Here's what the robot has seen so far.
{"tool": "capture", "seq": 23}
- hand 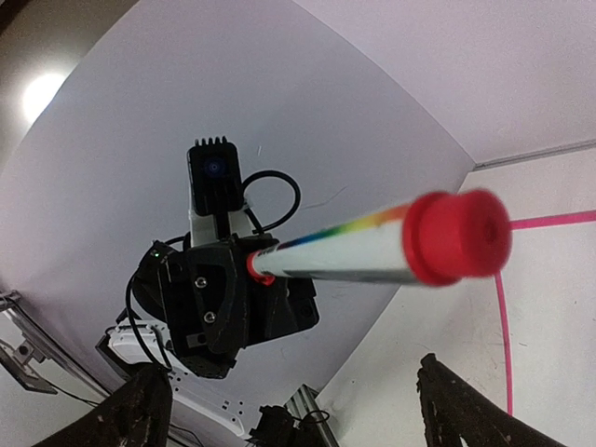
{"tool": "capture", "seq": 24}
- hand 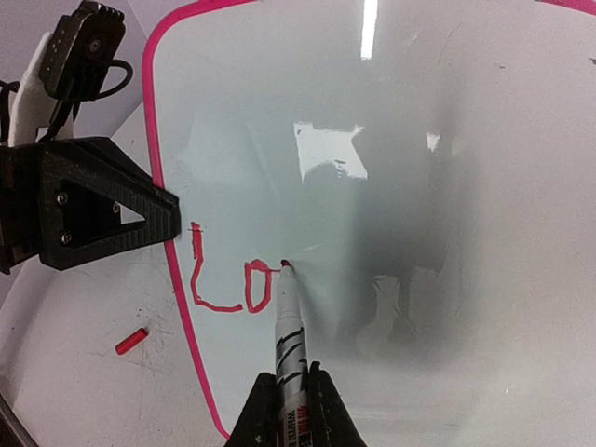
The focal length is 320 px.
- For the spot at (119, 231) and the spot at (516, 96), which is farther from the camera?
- the spot at (119, 231)
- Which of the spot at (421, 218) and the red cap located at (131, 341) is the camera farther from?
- the red cap located at (131, 341)
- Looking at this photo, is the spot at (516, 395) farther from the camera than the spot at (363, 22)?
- yes
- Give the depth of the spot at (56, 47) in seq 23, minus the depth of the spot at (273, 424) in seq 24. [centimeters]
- 93.5 centimeters
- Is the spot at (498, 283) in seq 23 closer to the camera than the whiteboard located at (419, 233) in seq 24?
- no
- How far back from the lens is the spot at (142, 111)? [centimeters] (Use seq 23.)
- 65.0 centimeters
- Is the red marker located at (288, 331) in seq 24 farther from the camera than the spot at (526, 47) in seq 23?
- no
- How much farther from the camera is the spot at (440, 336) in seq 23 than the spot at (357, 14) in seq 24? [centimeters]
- 41.1 centimeters
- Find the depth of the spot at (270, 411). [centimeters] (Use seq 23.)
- 51.6 centimeters
